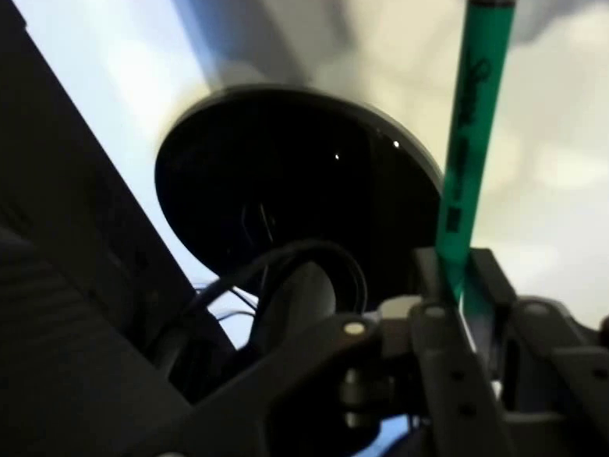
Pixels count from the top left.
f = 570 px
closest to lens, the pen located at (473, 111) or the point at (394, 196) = the pen located at (473, 111)
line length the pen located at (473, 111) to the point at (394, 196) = 198 millimetres
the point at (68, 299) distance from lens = 168 millimetres
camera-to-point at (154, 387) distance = 199 millimetres
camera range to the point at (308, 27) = 279 millimetres
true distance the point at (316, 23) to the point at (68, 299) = 177 millimetres
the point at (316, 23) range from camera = 276 millimetres
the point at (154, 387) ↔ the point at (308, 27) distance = 180 millimetres
